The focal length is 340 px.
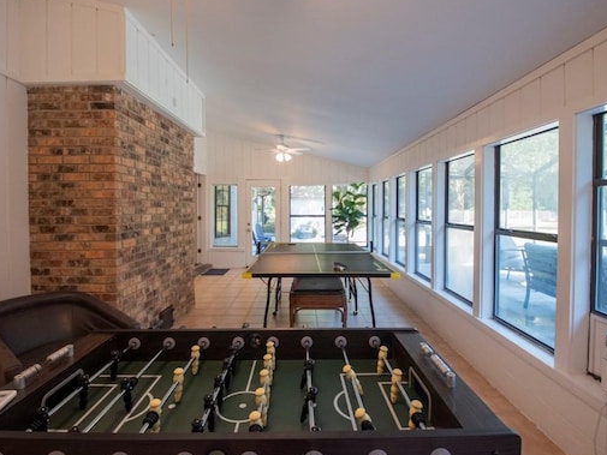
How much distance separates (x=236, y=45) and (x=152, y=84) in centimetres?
93

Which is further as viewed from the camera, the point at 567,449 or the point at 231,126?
the point at 231,126

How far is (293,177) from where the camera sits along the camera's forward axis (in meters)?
8.26

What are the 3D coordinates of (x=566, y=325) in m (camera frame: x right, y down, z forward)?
(1.53, 0.57, 2.01)

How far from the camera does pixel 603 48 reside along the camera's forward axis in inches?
66.2

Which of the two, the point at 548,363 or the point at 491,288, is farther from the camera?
the point at 491,288

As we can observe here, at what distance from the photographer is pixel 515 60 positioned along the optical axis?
2.13 metres

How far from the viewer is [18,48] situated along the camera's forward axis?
2614mm

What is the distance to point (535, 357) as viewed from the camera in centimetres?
225

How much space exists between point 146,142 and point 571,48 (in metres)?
3.32

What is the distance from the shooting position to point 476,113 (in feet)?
9.85

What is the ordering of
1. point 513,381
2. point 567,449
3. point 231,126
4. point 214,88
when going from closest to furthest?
point 567,449 < point 513,381 < point 214,88 < point 231,126

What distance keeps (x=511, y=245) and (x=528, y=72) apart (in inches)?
51.5

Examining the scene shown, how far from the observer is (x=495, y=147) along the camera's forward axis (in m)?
2.92

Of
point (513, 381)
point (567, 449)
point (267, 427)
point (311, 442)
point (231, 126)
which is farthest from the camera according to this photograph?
point (231, 126)

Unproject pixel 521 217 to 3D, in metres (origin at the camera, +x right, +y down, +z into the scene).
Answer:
(1.67, -0.08, 2.64)

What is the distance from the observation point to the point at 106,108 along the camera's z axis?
2737mm

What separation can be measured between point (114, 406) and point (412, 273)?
450 centimetres

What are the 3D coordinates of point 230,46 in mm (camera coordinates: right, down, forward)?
(-653, -1615, 2996)

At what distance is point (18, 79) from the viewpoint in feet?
8.58

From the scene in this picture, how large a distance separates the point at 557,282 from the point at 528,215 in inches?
24.9

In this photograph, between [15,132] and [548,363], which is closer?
[548,363]

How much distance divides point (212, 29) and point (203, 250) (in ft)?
20.0
